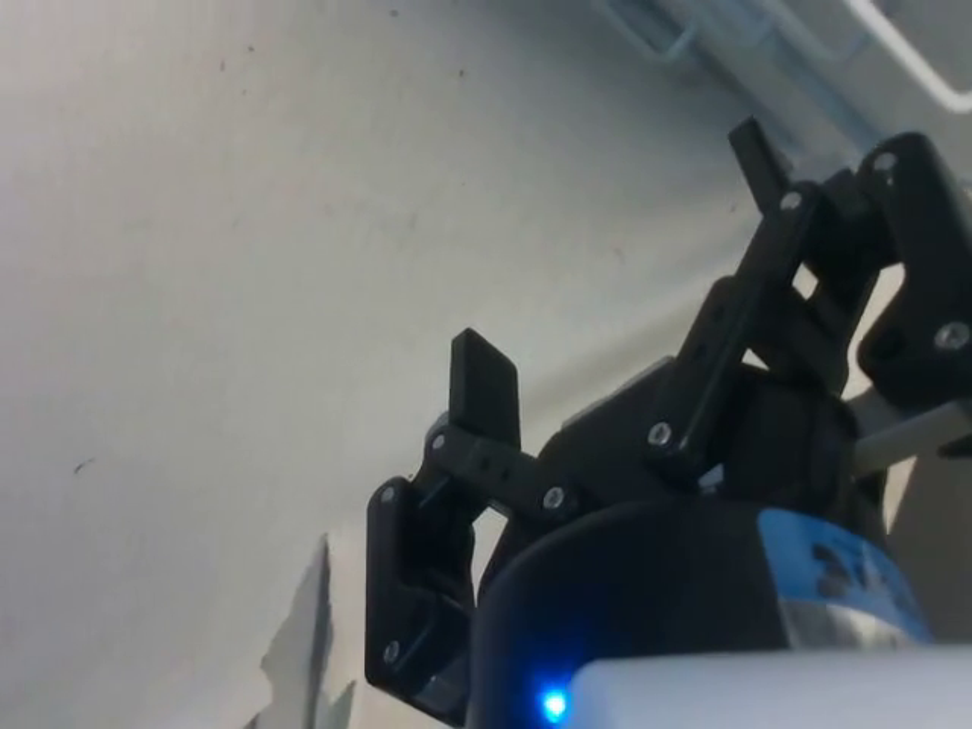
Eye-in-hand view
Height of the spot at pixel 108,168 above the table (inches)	0.0
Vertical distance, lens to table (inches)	21.2
